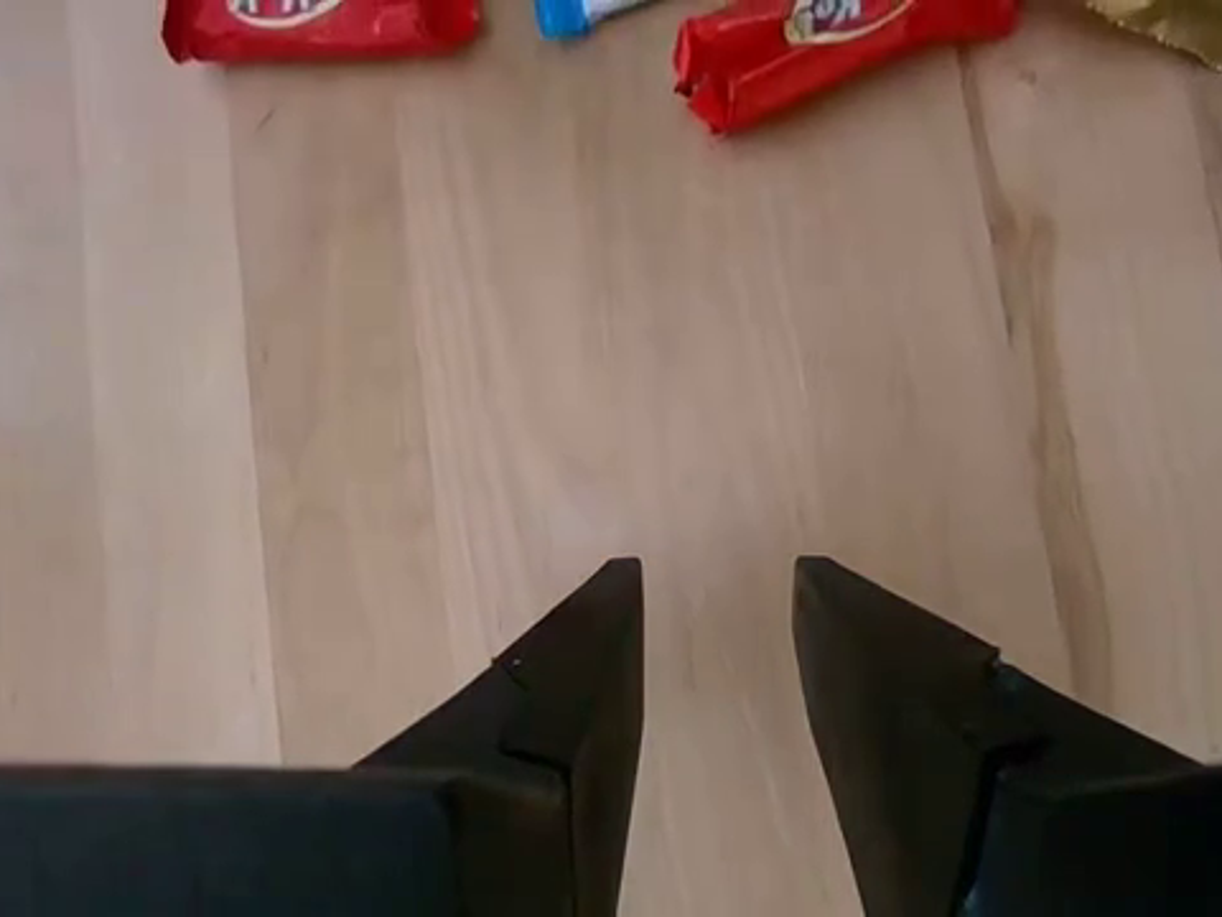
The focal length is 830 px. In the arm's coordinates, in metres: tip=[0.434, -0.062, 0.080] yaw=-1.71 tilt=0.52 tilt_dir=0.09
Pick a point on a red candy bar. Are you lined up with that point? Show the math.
Red candy bar: at (765, 52)
Where the gripper would land: (734, 605)
Error right in the image ~ 0.009 m
Error up in the image ~ 0.122 m
Image right, in the arm's axes = (cos(yaw), sin(yaw)) = (cos(-1.71), sin(-1.71)) = (-0.139, -0.990)
Image up, in the arm's axes = (-sin(yaw), cos(yaw)) = (0.990, -0.139)
Move = error right * image right + error up * image up = 0.009 * (-0.139, -0.990) + 0.122 * (0.990, -0.139) = (0.120, -0.026) m
Target = tip + move = (0.434, -0.062) + (0.120, -0.026) = (0.554, -0.088) m
Length of the move = sqrt(0.120**2 + (-0.026)**2) = 0.123 m
Lined up (within 0.02 m)? 0.123 >= 0.02, so no
